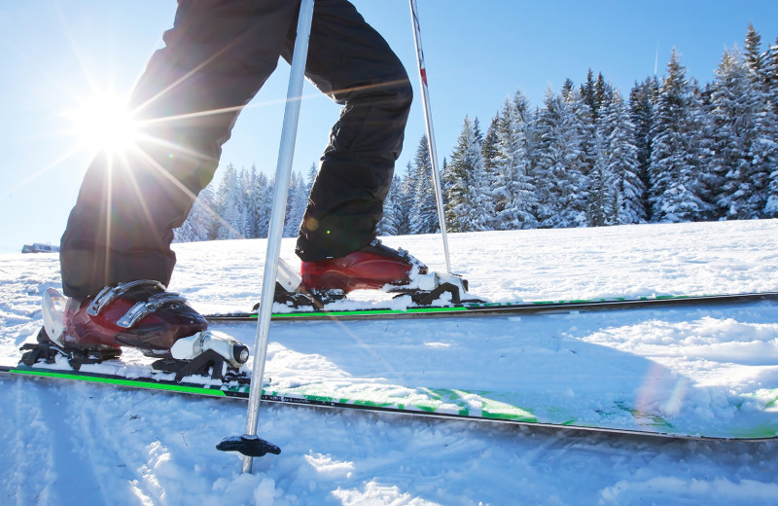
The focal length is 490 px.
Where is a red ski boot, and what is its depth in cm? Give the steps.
Position in the image: (133, 328)
Edges: (44, 320), (246, 347)
Size in the image = √((246 - 44)² + (347 - 320)²) = 204 px
Physical size ≈ 32.0 cm
Depth = focal length × physical size / size in the image = 490 × 32.0 / 204 = 76.9 cm
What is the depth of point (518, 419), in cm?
55.6
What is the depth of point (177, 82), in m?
0.78
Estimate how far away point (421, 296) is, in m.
1.10
